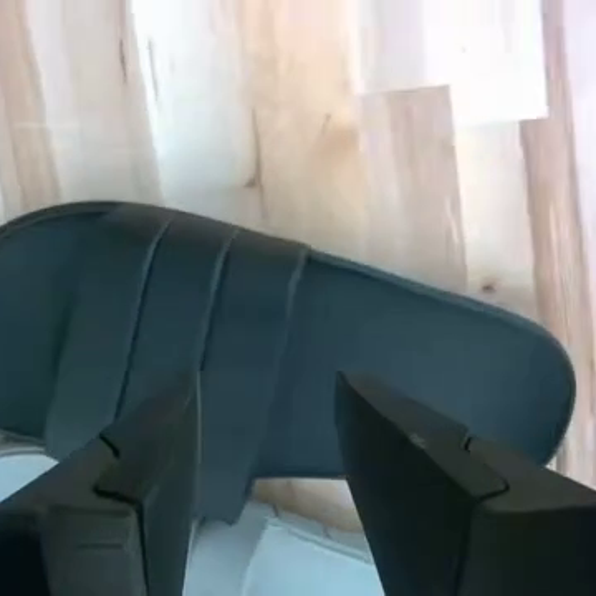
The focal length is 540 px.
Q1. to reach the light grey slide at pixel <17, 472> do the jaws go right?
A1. no

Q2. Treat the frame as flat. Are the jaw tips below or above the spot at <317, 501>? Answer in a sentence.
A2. The jaw tips appear above the spot at <317, 501> in the frame.

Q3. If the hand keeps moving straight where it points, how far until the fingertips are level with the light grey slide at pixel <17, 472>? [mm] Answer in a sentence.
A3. I'd say 97 mm.

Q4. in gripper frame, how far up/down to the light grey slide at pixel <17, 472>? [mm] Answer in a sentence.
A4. Move the gripper 100 mm down.

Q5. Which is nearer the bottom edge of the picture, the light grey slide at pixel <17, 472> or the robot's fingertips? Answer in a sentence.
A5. The light grey slide at pixel <17, 472> is nearer the bottom of the picture than the robot's fingertips.

